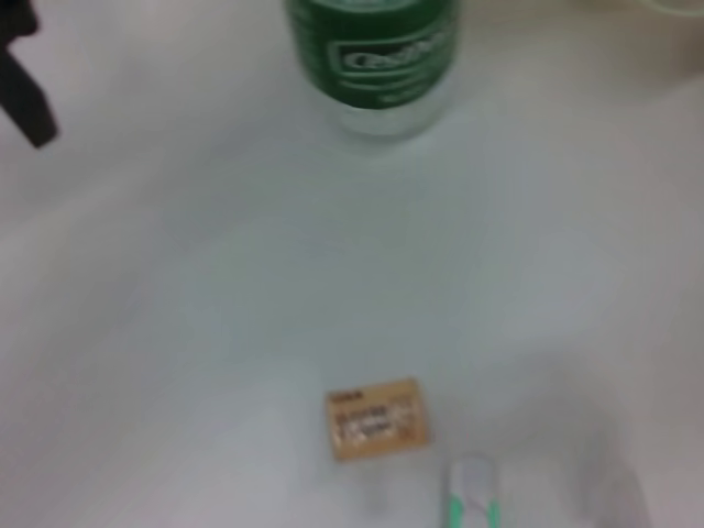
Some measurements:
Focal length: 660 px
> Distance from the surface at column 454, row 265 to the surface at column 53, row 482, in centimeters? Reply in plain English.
Straight-line distance, the surface at column 53, row 482 to the surface at column 454, row 265: 15.7 centimeters.
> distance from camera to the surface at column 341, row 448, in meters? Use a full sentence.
The camera is separated from the surface at column 341, row 448 by 0.219 meters.
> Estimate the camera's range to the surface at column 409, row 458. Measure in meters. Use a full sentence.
From where the picture was taken, the surface at column 409, row 458 is about 0.222 meters away.
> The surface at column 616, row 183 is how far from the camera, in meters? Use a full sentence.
The range from the camera to the surface at column 616, row 183 is 0.248 meters.
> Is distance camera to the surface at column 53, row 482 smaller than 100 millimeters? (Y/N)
N.
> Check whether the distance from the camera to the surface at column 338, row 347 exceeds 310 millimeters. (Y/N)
N.
